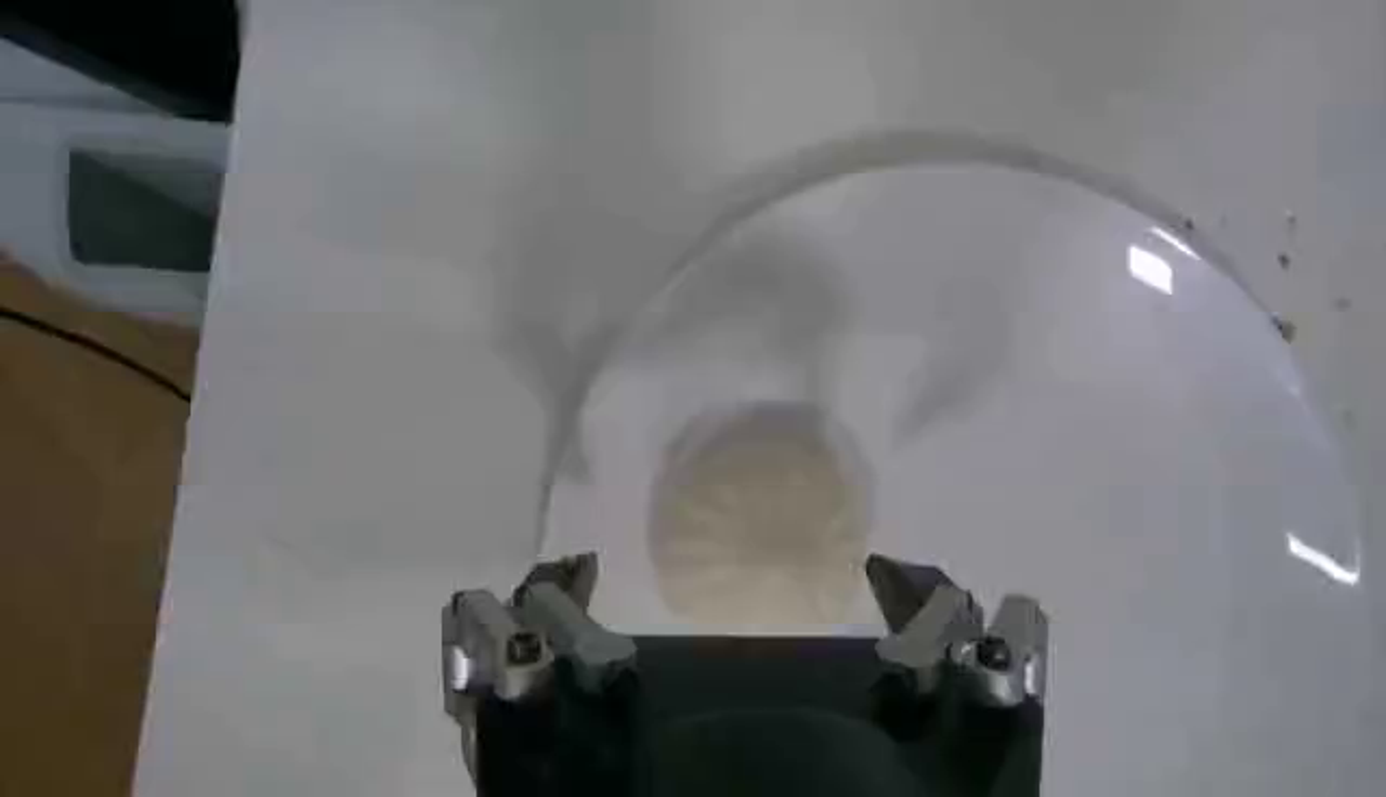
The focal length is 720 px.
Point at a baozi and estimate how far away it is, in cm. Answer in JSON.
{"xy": [763, 518], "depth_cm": 28.3}
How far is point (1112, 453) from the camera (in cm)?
29.8
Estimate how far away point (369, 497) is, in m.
0.280
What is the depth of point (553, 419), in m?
0.286
